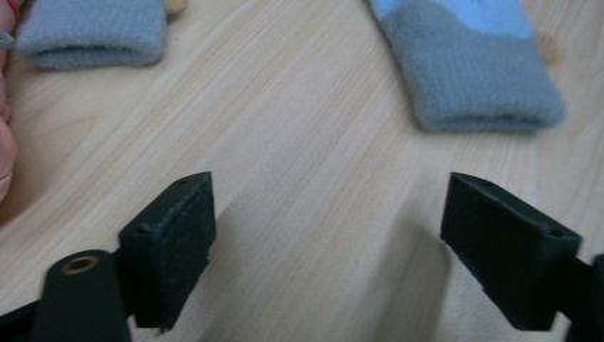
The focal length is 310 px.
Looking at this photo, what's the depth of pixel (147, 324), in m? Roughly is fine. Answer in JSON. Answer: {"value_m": 0.06}
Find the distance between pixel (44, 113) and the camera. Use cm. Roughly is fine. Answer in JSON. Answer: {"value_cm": 13}
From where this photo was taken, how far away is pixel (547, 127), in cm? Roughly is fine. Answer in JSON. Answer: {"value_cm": 12}
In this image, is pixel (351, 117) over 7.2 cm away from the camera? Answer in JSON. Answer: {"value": true}
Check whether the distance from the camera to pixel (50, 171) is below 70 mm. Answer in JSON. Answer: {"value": false}
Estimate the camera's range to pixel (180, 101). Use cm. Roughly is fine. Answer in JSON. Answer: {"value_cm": 13}
